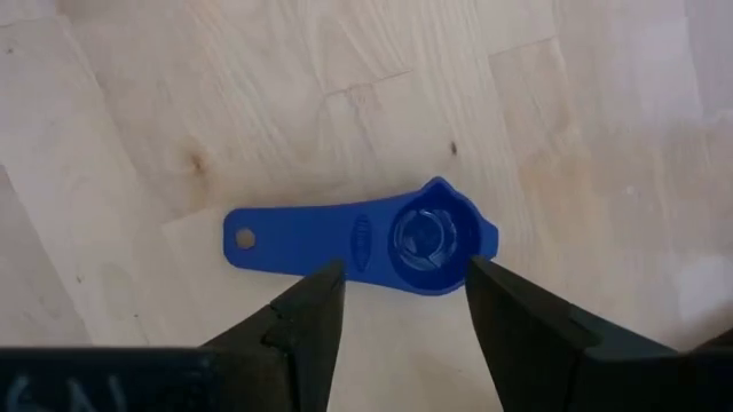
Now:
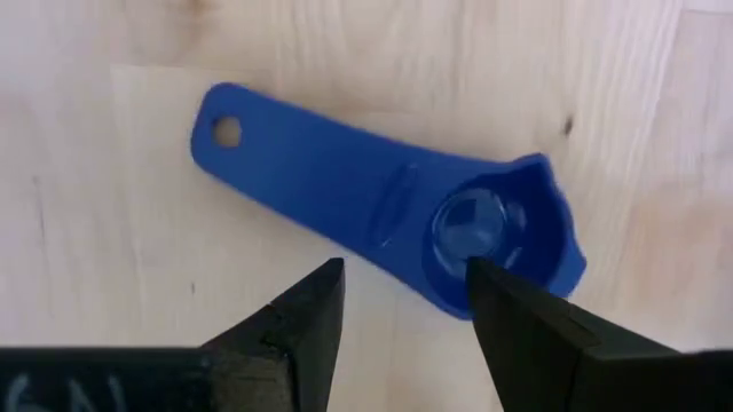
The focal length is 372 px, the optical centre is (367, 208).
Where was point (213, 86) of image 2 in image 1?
[227, 214]
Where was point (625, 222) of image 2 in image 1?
[521, 191]
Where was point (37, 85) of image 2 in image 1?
[121, 254]
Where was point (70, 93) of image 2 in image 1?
[141, 251]
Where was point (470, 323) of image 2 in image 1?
[449, 299]
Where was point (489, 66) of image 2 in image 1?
[388, 134]
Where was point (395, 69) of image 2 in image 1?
[332, 159]
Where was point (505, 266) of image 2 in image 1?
[448, 251]
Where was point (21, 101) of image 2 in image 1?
[114, 267]
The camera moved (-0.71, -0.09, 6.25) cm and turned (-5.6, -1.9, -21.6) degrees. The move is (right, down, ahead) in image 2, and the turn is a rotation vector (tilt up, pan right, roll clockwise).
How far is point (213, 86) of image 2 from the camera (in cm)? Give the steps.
Match in image 1: (227, 214)
Lens distortion: small
Without the rotation = (227, 214) rotated by (5.6, 1.9, 21.6) degrees = (254, 129)
Shift in y = 129 - 86 = 43 px
Pixels from centre = 129 - 208 = -79 px
Depth = (focal length * move down - pixels from centre * move ahead) / shift = (372 * (-0.09) - (-79) * 6.25) / 43 = (-33.48 - (-493.75)) / 43 = 460.27 / 43 = 10.7 cm
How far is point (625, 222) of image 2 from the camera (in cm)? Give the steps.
Match in image 1: (521, 191)
Lens distortion: small
Without the rotation = (521, 191) rotated by (5.6, 1.9, 21.6) degrees = (538, 216)
Shift in x = 538 - 625 = -87 px
Pixels from centre = 538 - 367 = 171 px
Depth = (focal length * move right - pixels from centre * move ahead) / shift = (372 * (-0.71) - 171 * 6.25) / (-87) = (-264.12 - 1068.75) / (-87) = -1332.87 / (-87) = 15.3 cm
